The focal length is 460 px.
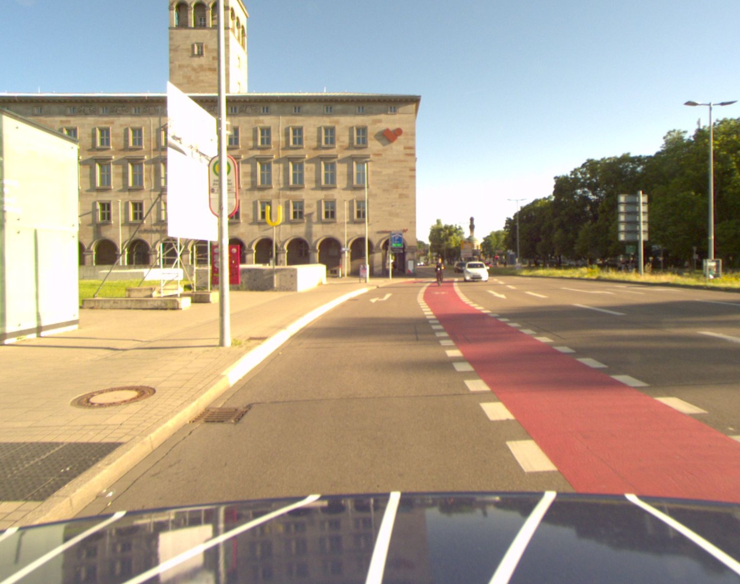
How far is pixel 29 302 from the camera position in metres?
9.18

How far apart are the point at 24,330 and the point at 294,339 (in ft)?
16.5

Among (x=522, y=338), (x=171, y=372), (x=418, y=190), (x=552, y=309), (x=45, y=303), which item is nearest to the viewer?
(x=171, y=372)

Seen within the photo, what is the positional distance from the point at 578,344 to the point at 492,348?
1566 mm

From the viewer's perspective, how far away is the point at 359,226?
5130cm

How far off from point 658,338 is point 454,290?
13.4 metres

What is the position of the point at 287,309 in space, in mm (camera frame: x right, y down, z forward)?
(-2616, 538, 15165)

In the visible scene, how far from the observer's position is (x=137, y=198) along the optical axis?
171ft

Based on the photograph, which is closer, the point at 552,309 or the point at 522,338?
the point at 522,338

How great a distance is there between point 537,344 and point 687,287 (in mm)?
14573

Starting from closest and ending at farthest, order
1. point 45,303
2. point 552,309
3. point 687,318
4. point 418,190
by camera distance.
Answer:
1. point 45,303
2. point 687,318
3. point 552,309
4. point 418,190

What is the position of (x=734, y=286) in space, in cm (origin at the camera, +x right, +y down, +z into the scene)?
(1387, -21, 1657)

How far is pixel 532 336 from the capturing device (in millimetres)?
9009

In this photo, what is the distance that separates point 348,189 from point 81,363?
4521 cm

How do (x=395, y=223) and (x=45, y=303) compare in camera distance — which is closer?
(x=45, y=303)

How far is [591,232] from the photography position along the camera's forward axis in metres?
65.8

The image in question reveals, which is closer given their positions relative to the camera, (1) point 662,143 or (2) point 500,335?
(2) point 500,335

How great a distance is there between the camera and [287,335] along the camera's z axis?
32.8ft

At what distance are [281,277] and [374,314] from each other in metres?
10.4

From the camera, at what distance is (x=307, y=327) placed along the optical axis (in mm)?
12152

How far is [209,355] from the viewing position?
786 cm

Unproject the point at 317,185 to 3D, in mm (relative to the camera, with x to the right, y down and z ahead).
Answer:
(-5595, -11999, 51115)

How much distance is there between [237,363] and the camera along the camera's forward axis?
7268mm
